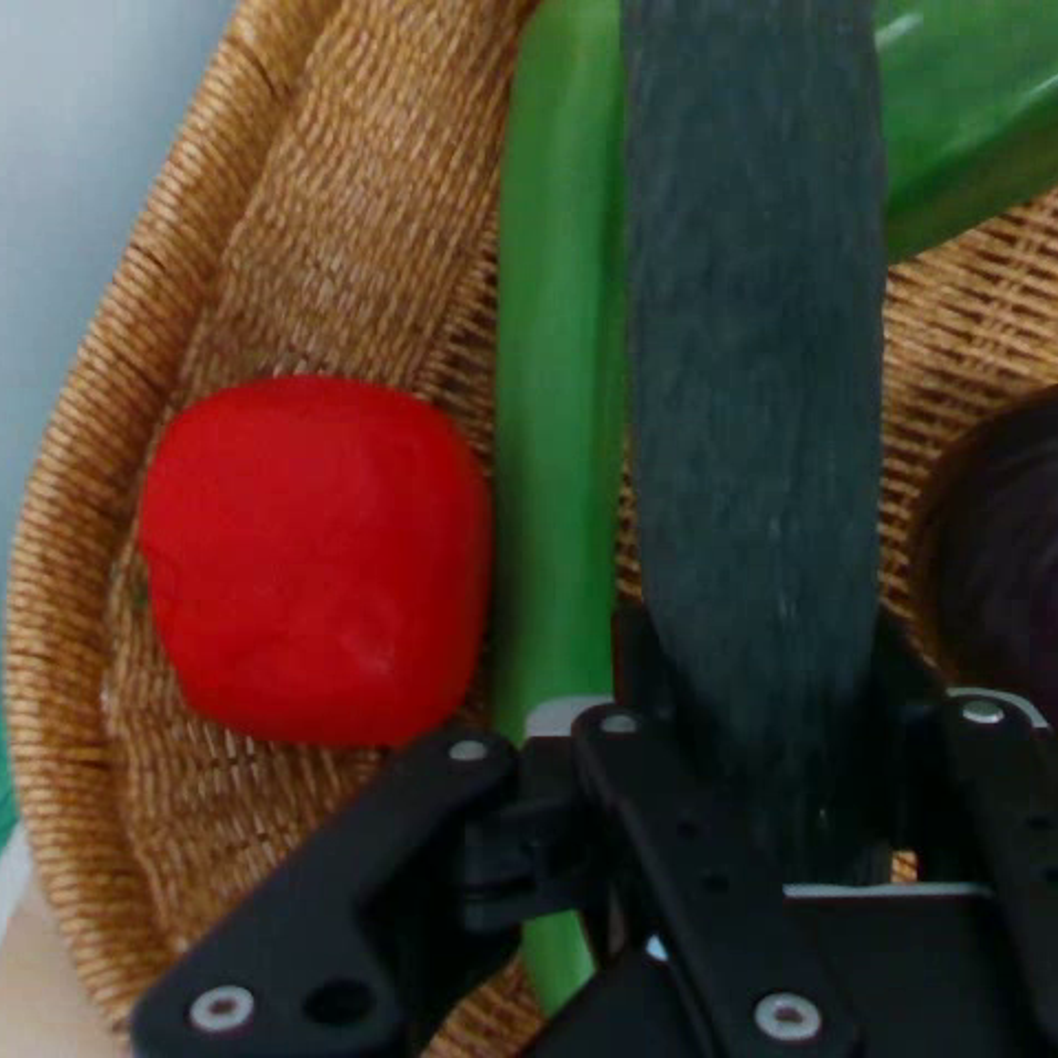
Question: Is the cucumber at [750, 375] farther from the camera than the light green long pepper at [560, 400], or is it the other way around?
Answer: The light green long pepper.

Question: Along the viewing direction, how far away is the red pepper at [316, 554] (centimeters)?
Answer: 26.2 centimeters.

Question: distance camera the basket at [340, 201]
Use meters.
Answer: 0.312 meters.

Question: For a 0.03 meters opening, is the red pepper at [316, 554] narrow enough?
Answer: No.

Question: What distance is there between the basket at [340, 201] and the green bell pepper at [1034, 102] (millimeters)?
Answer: 151 millimeters.

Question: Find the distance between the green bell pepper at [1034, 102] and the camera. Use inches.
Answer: 10.2 inches.

